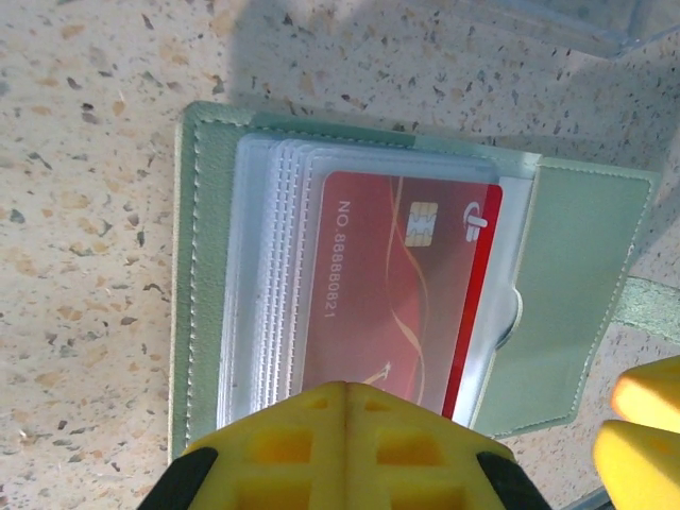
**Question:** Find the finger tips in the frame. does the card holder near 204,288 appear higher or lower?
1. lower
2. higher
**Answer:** 2

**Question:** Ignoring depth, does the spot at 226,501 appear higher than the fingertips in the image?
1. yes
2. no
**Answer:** 2

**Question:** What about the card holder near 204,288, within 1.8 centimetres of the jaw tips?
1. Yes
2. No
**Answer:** 2

